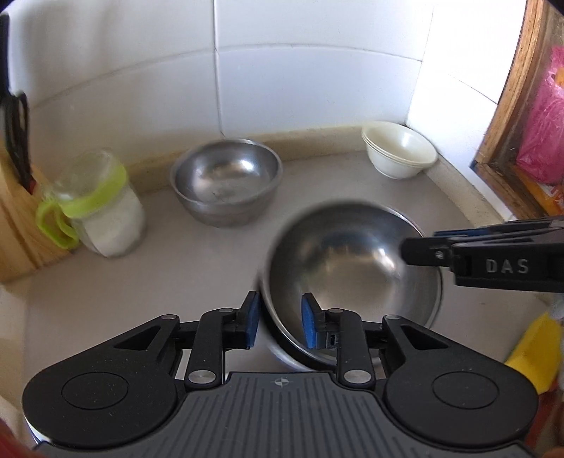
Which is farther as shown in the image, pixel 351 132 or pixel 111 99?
pixel 351 132

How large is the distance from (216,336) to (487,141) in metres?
0.39

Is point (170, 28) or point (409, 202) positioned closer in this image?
point (170, 28)

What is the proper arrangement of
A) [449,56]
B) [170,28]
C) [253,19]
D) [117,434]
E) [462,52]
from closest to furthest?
[117,434], [170,28], [253,19], [462,52], [449,56]

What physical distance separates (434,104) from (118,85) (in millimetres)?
439

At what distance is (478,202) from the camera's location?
29.1cm

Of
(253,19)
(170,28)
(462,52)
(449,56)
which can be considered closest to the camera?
(170,28)

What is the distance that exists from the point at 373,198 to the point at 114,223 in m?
0.31

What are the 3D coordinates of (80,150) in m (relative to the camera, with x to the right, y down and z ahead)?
(-0.248, -0.109, 0.243)

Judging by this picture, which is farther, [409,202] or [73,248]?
[409,202]

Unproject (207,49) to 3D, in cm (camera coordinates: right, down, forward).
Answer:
(-8.0, -20.6, 22.5)

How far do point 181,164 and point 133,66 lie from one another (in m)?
0.13

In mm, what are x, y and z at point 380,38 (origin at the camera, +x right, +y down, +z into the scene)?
(138, -277, 267)

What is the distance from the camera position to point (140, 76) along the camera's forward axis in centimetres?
21.6

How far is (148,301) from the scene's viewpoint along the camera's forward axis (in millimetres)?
223

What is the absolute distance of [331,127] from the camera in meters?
0.36

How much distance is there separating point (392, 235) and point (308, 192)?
178mm

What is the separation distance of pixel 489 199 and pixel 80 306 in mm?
524

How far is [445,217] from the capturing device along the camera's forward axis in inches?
12.36

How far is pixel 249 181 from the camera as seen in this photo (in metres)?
0.29

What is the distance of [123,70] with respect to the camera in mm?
202

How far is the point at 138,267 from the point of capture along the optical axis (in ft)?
0.81

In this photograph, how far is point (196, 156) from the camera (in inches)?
10.75
